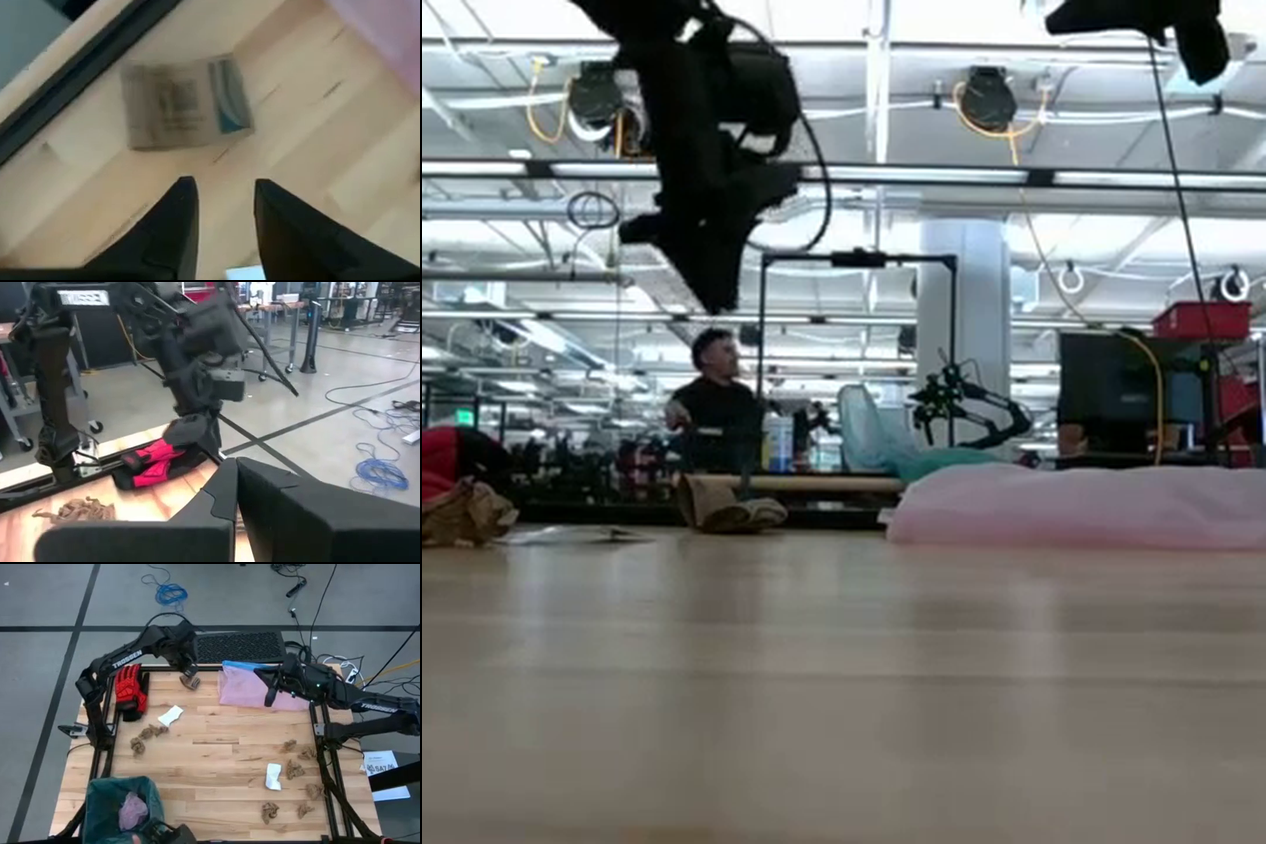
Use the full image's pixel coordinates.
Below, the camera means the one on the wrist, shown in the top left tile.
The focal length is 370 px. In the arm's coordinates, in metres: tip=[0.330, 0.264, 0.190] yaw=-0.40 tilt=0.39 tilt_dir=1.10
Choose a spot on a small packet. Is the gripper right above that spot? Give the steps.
Small packet: pixel (184, 104)
Spot straight below the gripper: (205, 168)
Gap right in the image: about -0.016 m
Gap up in the image: about 0.048 m
Image right, in the arm's axes = (cos(yaw), sin(yaw)) = (cos(-0.40), sin(-0.40)) = (0.921, -0.389)
Image up, in the arm's axes = (-sin(yaw), cos(yaw)) = (0.389, 0.921)
Move = gap right * image right + gap up * image up = -0.016 * (0.921, -0.389) + 0.048 * (0.389, 0.921) = (0.004, 0.050) m
New position = tip + move = (0.330, 0.264) + (0.004, 0.050) = (0.334, 0.314) m
Distance to move = sqrt(0.004^2 + 0.050^2) = 0.050 m
Lined up (within 0.02 m)? 0.050 >= 0.02, so no
